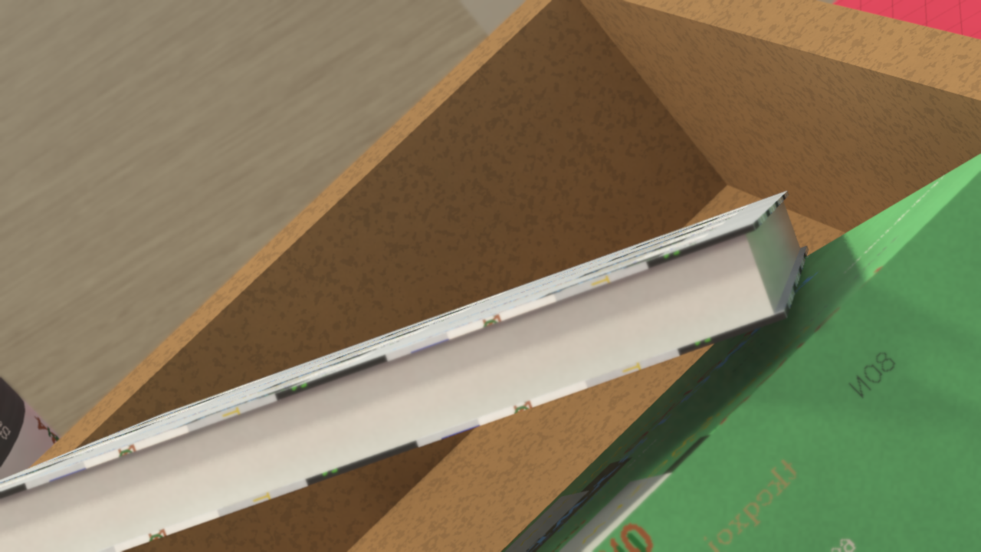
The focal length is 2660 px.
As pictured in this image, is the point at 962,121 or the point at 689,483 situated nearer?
the point at 689,483

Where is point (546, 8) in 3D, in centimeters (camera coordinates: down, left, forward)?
(-6.8, -1.4, 68.0)

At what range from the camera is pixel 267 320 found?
2.200 feet

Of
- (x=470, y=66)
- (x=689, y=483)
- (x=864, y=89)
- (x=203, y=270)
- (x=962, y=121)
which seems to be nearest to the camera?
(x=689, y=483)

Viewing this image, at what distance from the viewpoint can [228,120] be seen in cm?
394.6

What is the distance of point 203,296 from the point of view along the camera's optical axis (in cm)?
346.0

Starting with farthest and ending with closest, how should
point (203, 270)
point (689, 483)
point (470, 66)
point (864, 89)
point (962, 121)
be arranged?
point (203, 270) → point (470, 66) → point (864, 89) → point (962, 121) → point (689, 483)

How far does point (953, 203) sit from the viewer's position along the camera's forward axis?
0.364 metres

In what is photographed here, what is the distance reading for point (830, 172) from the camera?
2.025ft

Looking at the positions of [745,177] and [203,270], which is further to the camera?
[203,270]

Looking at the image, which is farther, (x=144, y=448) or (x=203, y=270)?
(x=203, y=270)

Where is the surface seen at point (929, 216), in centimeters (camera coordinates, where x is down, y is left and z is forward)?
(-0.8, -6.1, 36.9)

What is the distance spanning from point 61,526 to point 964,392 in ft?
0.414

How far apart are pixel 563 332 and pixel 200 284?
3.163 meters

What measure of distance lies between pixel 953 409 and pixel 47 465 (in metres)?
0.160

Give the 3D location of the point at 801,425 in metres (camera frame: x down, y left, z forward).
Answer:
(0.020, -0.042, 0.359)

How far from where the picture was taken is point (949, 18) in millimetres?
705

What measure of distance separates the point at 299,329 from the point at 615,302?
322 mm

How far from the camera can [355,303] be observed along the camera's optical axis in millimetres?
678

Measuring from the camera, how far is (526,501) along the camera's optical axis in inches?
25.58

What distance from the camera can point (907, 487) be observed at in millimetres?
359

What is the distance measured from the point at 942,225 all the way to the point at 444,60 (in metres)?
3.188

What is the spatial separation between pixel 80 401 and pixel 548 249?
282.6 centimetres
